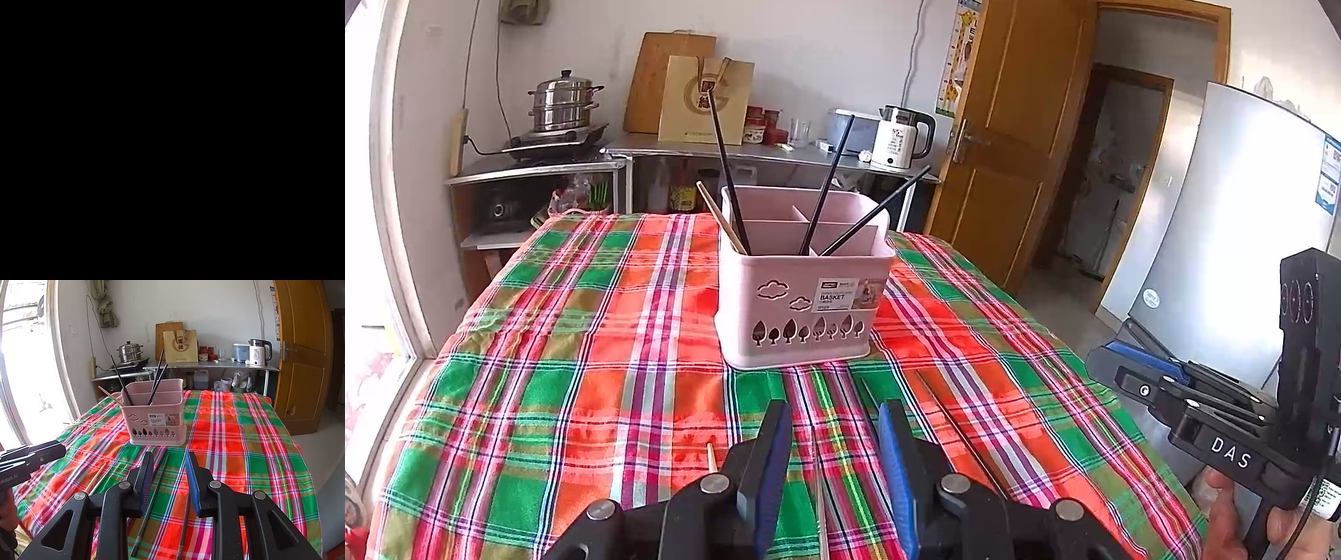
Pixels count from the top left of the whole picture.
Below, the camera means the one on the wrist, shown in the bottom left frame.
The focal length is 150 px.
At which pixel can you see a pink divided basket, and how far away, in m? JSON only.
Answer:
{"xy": [156, 419], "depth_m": 0.337}

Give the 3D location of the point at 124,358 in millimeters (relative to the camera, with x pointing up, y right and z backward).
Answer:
(636, -498, -1399)

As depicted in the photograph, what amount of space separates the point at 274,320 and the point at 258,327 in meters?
0.25

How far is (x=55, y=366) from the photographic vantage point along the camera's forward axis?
1.04m

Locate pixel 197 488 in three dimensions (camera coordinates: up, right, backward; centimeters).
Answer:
(-3.9, 1.5, -7.8)

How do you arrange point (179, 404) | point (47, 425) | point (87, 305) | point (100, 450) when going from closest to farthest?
1. point (179, 404)
2. point (100, 450)
3. point (87, 305)
4. point (47, 425)

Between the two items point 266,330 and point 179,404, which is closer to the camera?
point 179,404

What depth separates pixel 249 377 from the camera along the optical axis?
1368 millimetres

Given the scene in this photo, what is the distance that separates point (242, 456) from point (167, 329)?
1.57 metres

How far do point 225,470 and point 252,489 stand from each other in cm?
6.8

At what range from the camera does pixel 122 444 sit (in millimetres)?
377

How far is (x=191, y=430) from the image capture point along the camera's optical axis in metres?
0.41

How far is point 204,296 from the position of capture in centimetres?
116.5

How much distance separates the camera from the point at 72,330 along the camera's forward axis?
1.03 meters

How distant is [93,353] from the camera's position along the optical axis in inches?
54.16

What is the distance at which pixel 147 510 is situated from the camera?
21.7 centimetres

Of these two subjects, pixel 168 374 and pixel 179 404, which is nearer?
pixel 179 404

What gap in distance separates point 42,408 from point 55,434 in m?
2.09
